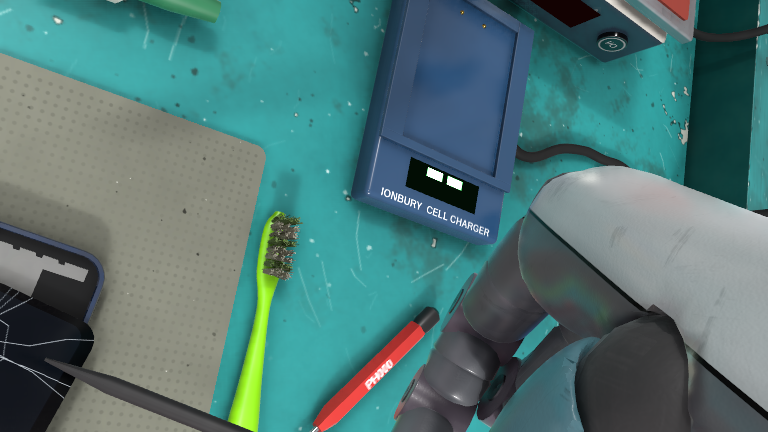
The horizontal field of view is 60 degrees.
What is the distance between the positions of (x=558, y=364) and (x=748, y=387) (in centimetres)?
2.9

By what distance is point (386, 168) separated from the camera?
0.309 metres

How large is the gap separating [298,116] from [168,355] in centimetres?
11.8

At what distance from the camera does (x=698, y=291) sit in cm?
9.0

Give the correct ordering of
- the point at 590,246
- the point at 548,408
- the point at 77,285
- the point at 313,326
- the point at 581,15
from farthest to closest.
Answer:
the point at 581,15 > the point at 313,326 > the point at 77,285 > the point at 590,246 > the point at 548,408

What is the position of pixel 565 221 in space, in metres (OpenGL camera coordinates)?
(0.036, -0.001, -0.133)

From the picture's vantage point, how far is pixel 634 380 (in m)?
0.089

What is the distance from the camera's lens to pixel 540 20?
39.5 cm

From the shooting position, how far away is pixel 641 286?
101mm

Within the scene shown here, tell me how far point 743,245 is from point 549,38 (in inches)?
13.46

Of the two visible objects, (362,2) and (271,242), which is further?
(362,2)

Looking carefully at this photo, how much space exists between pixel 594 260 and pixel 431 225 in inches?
8.55

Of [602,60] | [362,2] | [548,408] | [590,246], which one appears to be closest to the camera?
[548,408]

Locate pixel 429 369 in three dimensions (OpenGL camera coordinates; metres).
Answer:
(0.014, -0.046, -0.201)

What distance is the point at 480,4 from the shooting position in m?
0.351

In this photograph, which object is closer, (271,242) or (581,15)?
(271,242)

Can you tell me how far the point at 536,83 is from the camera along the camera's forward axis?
398 millimetres

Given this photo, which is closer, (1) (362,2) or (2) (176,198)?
(2) (176,198)

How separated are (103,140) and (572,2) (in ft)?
0.849

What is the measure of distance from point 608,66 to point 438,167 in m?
0.183

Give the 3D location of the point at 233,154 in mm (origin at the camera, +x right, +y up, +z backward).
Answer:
(-64, 26, -281)

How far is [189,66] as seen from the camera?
276 millimetres

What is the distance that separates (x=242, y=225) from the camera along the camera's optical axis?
28.0 centimetres
